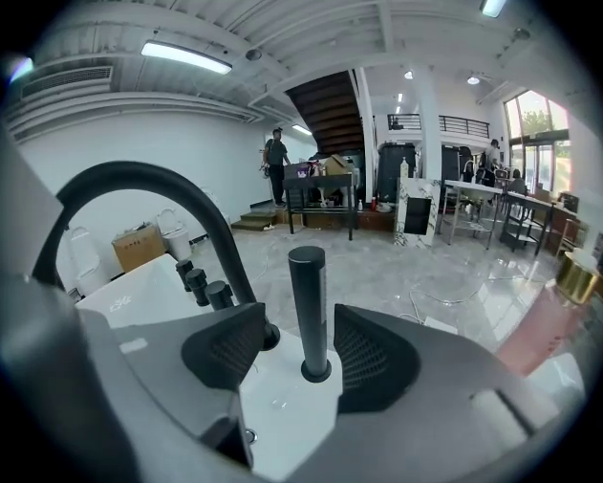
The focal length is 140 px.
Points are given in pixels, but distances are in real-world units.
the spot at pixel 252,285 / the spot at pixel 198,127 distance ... 318 centimetres
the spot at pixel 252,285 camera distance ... 125 centimetres
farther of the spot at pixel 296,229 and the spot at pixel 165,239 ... the spot at pixel 296,229
